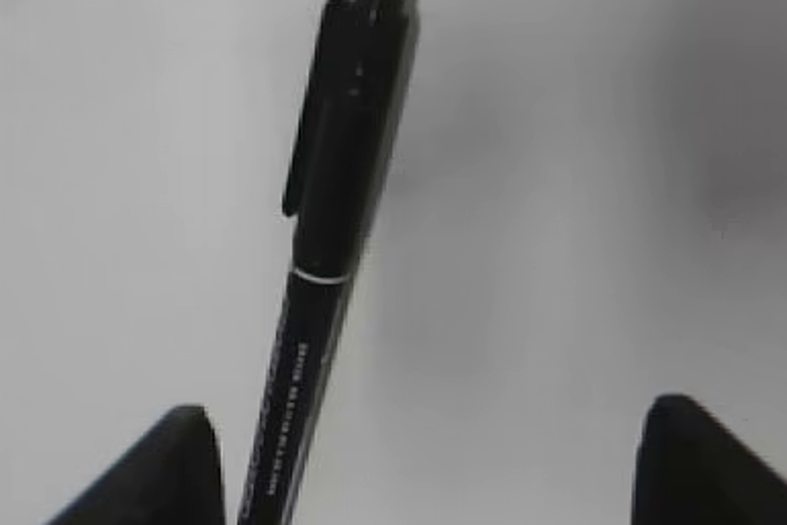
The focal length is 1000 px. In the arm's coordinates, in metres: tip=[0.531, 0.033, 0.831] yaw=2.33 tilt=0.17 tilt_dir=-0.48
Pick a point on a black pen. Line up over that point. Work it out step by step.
Black pen: at (348, 111)
Spot straight below the gripper: (478, 264)
Gap right in the picture ~ -0.021 m
Gap up in the picture ~ 0.028 m
Picture right, in the arm's axes = (cos(yaw), sin(yaw)) = (cos(2.33), sin(2.33)) = (-0.688, 0.725)
Picture up, in the arm's axes = (-sin(yaw), cos(yaw)) = (-0.725, -0.688)
Move = gap right * picture right + gap up * picture up = -0.021 * (-0.688, 0.725) + 0.028 * (-0.725, -0.688) = (-0.006, -0.034) m
Target = tip + move = (0.531, 0.033) + (-0.006, -0.034) = (0.525, -0.001) m
Length of the move = sqrt((-0.006)**2 + (-0.034)**2) = 0.035 m
Lined up to begin with (within 0.02 m)? 0.035 >= 0.02, so no
